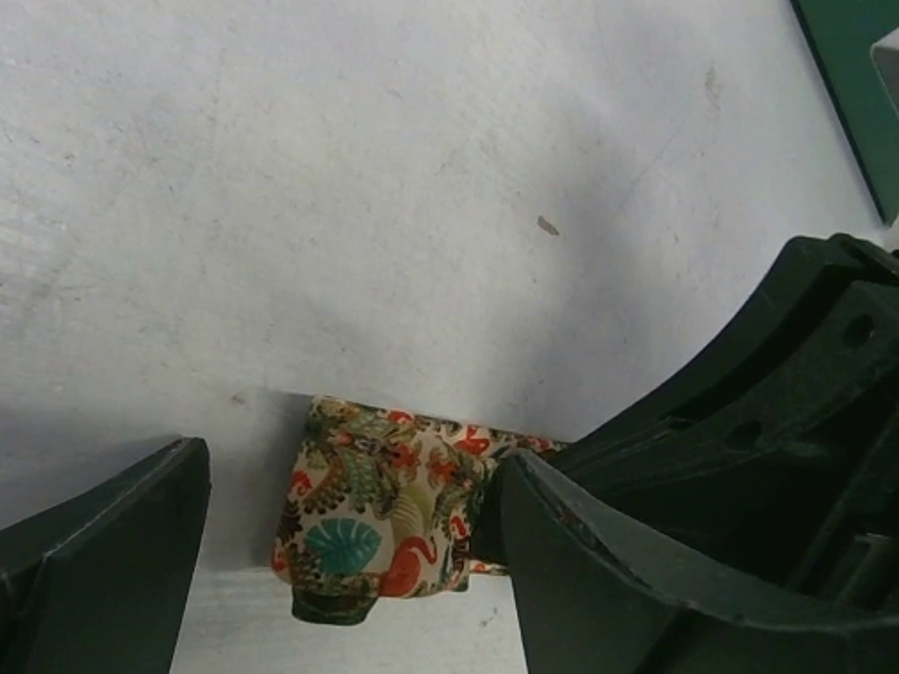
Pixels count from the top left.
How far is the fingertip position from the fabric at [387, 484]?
0.016 meters
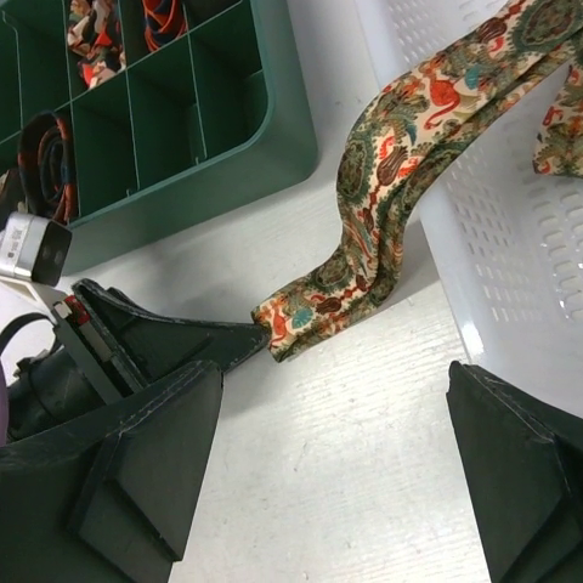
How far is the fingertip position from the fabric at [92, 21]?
0.386 meters
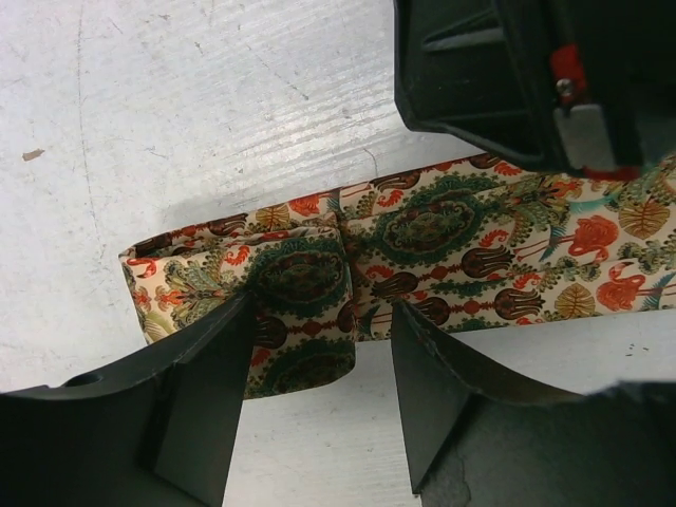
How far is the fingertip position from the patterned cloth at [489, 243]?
0.066 meters
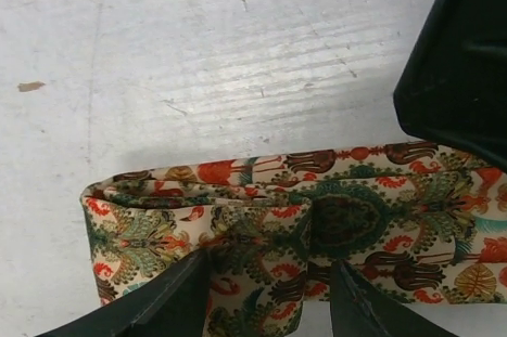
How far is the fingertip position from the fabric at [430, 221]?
0.059 meters
